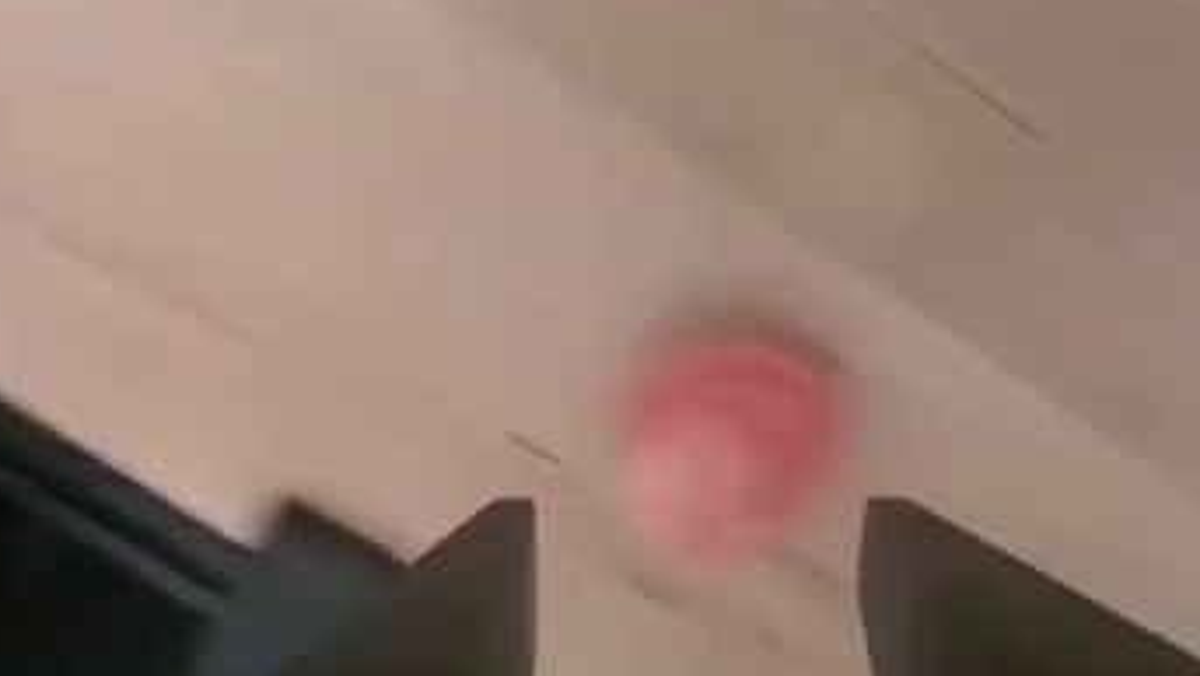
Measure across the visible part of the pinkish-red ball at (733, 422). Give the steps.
True size: about 3.3 cm
Edge pixels: (705, 562), (751, 335)
Apparent size = sqrt((751 - 705)^2 + (562 - 335)^2) = 232 px
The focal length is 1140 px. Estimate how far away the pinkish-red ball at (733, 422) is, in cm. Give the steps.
Depth = focal length * true size / apparent size = 1140 * 3.3 / 232 = 16.2 cm
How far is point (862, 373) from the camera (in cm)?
15.6
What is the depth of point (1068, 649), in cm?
7.4
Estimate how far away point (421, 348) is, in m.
0.170
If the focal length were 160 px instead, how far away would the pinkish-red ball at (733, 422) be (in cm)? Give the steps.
Depth = focal length * true size / apparent size = 160 * 3.3 / 232 = 2.3 cm
